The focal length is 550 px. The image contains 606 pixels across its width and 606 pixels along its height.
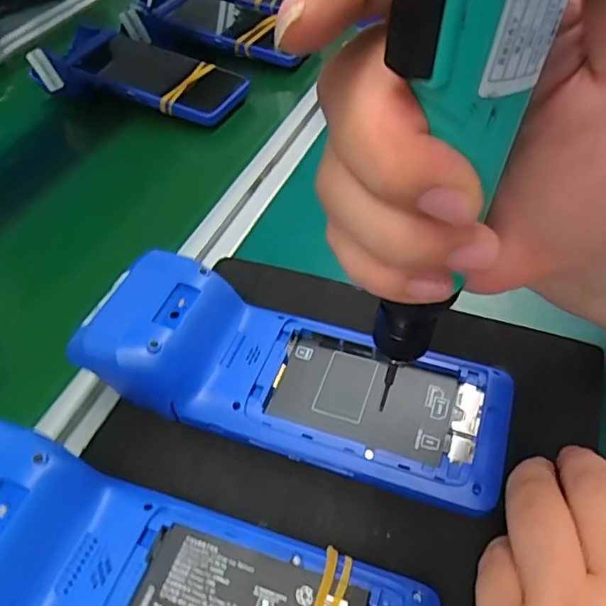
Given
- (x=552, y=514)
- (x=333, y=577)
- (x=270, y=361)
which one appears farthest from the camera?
(x=270, y=361)

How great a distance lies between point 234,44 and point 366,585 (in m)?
0.543

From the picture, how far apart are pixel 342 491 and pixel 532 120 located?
0.191m

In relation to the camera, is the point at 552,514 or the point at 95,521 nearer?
the point at 552,514

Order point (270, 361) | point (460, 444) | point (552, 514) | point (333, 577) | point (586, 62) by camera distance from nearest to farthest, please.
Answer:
point (586, 62)
point (552, 514)
point (333, 577)
point (460, 444)
point (270, 361)

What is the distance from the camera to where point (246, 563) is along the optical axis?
0.230 metres

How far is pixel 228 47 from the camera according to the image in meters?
0.593

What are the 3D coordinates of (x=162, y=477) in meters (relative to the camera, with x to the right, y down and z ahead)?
(-0.072, 0.089, 0.284)

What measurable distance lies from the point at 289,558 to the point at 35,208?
68.8 cm

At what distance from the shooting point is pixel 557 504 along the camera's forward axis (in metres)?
0.195

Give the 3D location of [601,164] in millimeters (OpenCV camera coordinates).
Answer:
(80, -37, 148)

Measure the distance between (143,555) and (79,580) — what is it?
2.6cm

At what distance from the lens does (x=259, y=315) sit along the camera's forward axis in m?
0.318

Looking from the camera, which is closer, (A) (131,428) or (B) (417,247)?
(B) (417,247)

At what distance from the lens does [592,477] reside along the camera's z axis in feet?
0.651

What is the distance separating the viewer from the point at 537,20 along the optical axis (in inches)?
4.41

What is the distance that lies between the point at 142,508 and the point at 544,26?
9.17 inches

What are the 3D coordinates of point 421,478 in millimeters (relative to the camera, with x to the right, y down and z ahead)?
(55, 81, 255)

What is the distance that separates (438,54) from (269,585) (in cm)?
20.2

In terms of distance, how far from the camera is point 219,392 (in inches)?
11.25

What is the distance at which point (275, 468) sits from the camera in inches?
10.91

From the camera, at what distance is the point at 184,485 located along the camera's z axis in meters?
0.280
